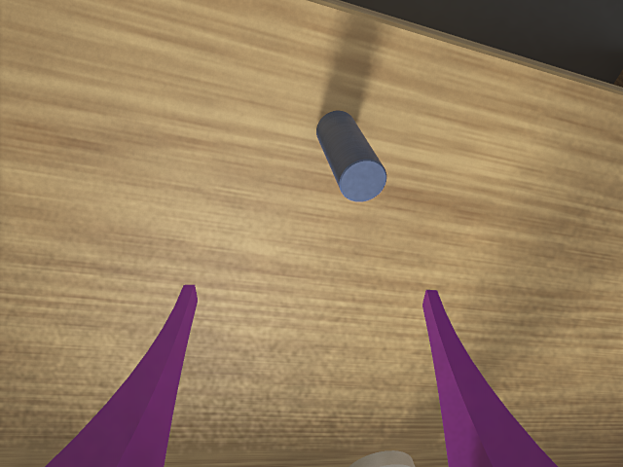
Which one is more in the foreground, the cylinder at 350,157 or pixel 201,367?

cylinder at 350,157

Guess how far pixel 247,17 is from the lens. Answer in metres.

0.262

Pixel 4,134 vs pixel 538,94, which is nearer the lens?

pixel 4,134

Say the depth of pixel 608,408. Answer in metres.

0.602

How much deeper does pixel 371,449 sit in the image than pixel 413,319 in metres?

0.124

